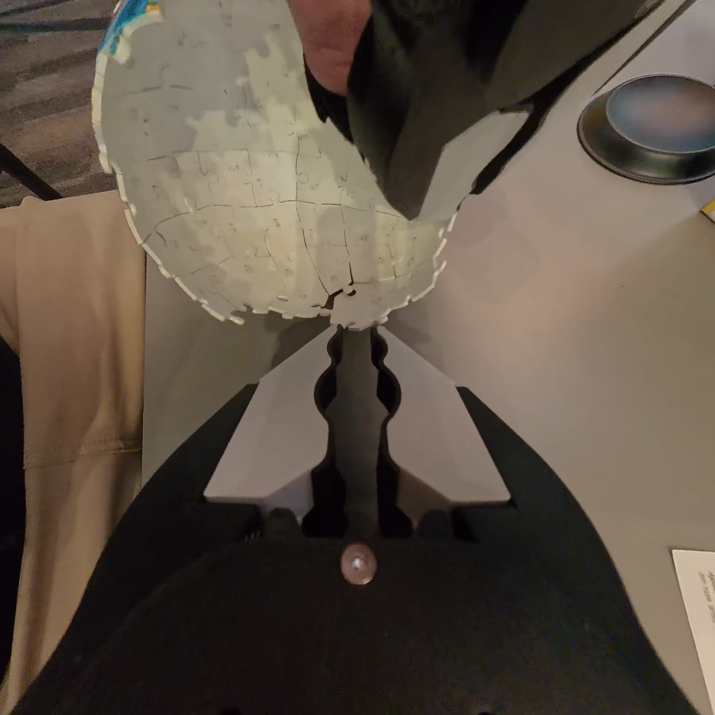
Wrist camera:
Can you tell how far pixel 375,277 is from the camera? 17.0 cm
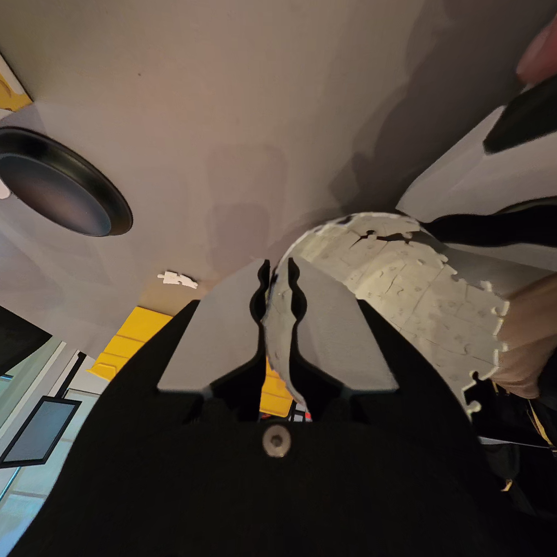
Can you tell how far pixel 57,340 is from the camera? 406.4 cm
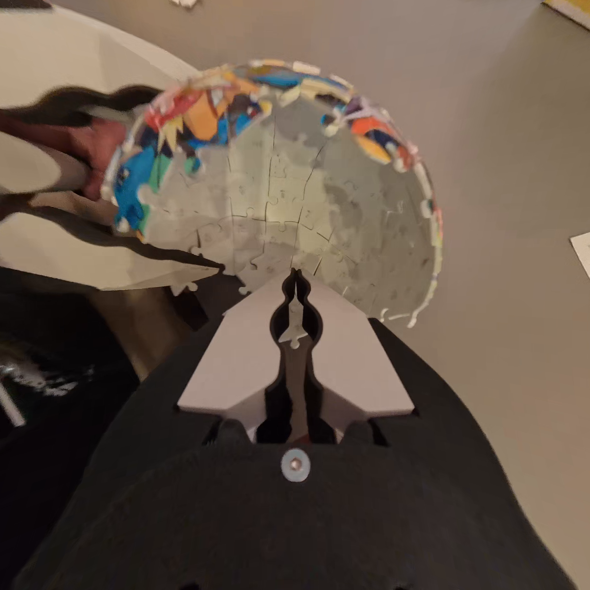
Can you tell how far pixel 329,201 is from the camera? 12.2 cm
